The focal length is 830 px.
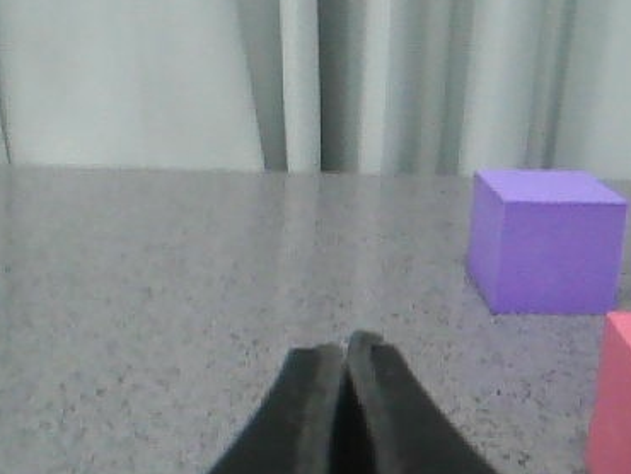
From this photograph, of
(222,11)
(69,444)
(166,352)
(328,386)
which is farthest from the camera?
(222,11)

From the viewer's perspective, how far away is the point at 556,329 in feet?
1.304

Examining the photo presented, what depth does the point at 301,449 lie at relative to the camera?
0.088 meters

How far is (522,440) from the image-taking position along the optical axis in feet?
1.010

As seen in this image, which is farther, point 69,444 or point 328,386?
point 69,444

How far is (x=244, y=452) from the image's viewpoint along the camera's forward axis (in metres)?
0.088

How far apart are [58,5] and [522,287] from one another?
415 millimetres

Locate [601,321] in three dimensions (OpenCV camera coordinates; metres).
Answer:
(0.140, 0.041, 0.410)

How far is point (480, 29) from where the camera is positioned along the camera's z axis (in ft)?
2.114

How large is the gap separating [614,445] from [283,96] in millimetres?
446

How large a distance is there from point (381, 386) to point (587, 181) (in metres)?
0.357

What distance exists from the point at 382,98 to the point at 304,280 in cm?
24.7

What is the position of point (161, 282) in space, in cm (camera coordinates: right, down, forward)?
(-8.1, 2.4, 44.4)

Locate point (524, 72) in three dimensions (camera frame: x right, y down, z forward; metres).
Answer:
(0.165, -0.130, 0.651)

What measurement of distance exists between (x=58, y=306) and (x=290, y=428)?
343mm

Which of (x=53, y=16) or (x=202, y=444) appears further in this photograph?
(x=53, y=16)

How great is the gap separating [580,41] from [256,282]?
377mm

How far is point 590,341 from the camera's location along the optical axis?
387 millimetres

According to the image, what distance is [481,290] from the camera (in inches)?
17.14

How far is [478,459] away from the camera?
86 millimetres

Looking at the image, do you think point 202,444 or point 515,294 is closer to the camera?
point 202,444

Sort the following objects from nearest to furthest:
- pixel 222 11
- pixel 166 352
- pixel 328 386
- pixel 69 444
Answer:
pixel 328 386
pixel 69 444
pixel 166 352
pixel 222 11

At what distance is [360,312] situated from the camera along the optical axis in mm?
412
